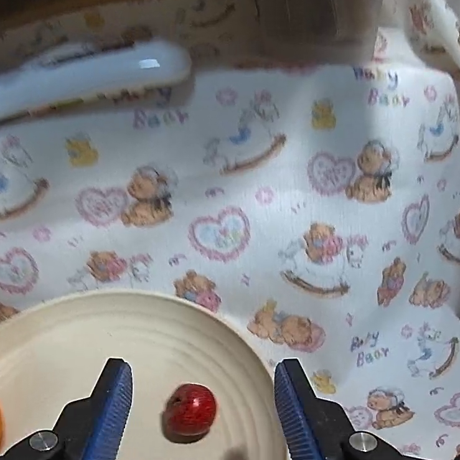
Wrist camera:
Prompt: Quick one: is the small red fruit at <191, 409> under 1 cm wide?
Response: nope

